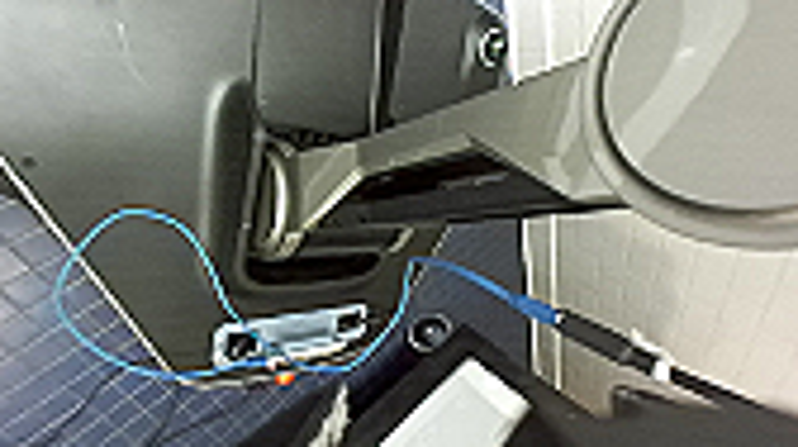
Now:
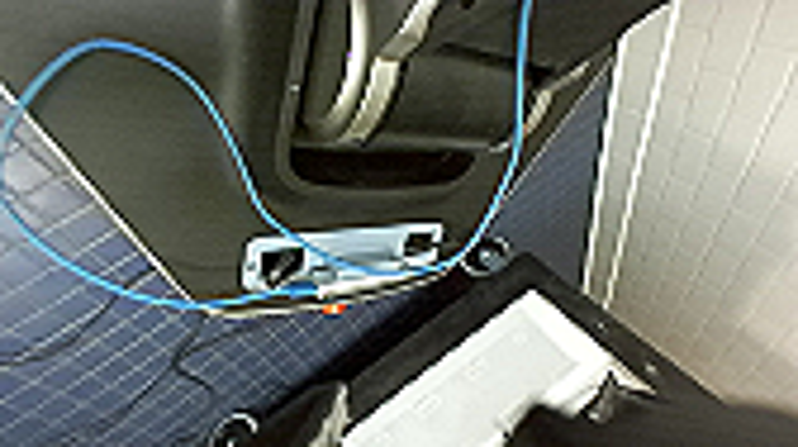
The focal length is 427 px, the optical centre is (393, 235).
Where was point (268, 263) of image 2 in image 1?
[232, 343]
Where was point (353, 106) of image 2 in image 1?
[281, 237]
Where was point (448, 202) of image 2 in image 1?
[367, 289]
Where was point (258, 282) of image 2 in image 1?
[224, 358]
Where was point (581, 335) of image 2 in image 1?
[514, 394]
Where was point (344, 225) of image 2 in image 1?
[288, 311]
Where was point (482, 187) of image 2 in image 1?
[389, 277]
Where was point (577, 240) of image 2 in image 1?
[516, 311]
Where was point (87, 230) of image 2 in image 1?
[76, 334]
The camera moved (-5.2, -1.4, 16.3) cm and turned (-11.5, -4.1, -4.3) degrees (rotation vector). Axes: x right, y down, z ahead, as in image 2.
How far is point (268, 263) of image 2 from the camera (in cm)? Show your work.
Same point in image 1: (232, 343)
Lens distortion: small
Corrected for the turn = (232, 343) rotated by (11.5, 4.1, 4.3) degrees = (266, 243)
Disparity in y = 243 - 263 = -20 px
Pixels from centre = 243 - 235 = 8 px
Depth = (focal length × move down - pixels from centre × move ahead) / disparity = (427 × (-1.4) - 8 × 16.3) / (-20) = (-597.8 - 130.4) / (-20) = -728.2 / (-20) = 36.4 cm
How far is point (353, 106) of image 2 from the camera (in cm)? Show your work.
Same point in image 1: (281, 237)
Lens distortion: small
Corrected for the turn = (281, 237) rotated by (11.5, 4.1, 4.3) degrees = (315, 144)
Disparity in x = 315 - 353 = -38 px
Pixels from centre = 315 - 393 = -78 px
Depth = (focal length × move right - pixels from centre × move ahead) / disparity = (427 × (-5.2) - (-78) × 16.3) / (-38) = (-2220.4 - (-1271.4)) / (-38) = -949 / (-38) = 25.0 cm
